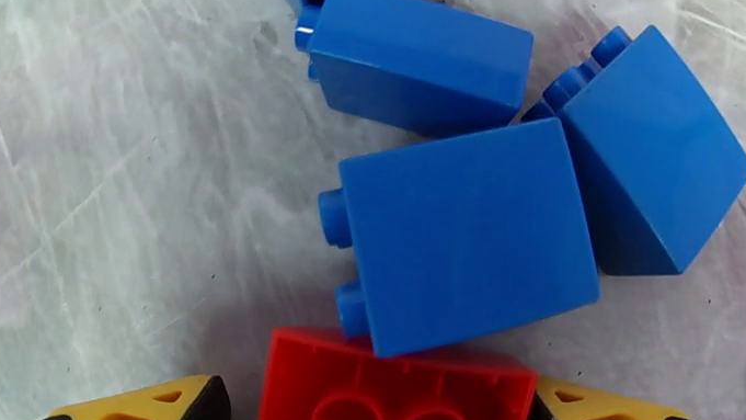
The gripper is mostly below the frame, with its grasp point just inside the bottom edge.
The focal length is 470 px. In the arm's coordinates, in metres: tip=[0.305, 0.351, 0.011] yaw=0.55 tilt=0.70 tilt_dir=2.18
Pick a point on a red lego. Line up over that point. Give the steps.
Red lego: pixel (396, 416)
Going straight down, the gripper lands at: (374, 401)
Error right in the image ≈ 0.004 m
Error up in the image ≈ 0.003 m
Image right, in the arm's axes = (cos(yaw), sin(yaw)) = (cos(0.55), sin(0.55)) = (0.853, 0.523)
Image up, in the arm's axes = (-sin(yaw), cos(yaw)) = (-0.523, 0.853)
Move = error right × image right + error up × image up = 0.004 × (0.853, 0.523) + 0.003 × (-0.523, 0.853) = (0.002, 0.005) m
Target = tip + move = (0.305, 0.351) + (0.002, 0.005) = (0.307, 0.356) m
Length of the move = √(0.002² + 0.005²) = 0.005 m
Already lined up (within 0.02 m)? 0.005 < 0.02, so yes
